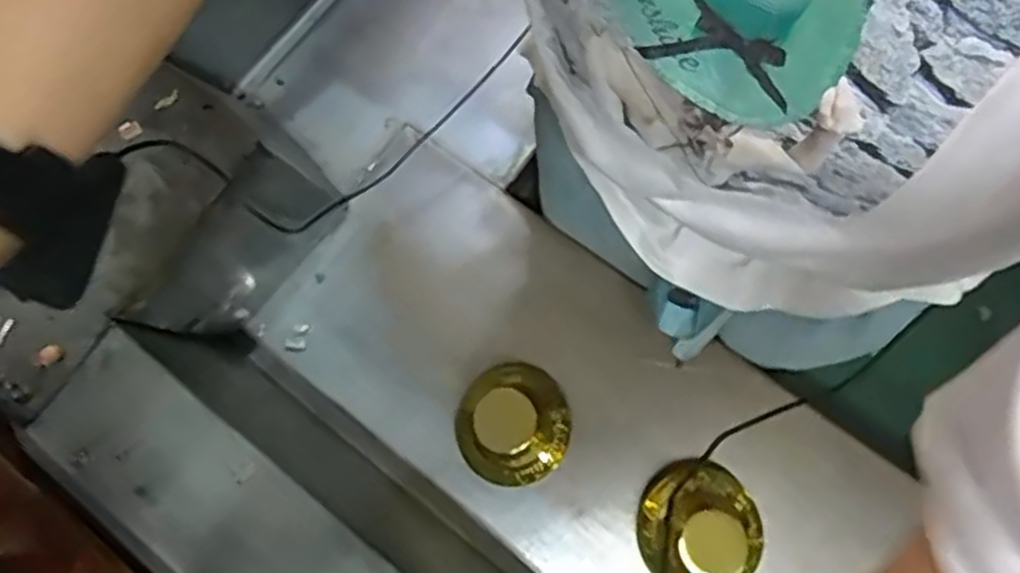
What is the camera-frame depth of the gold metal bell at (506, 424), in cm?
66.4
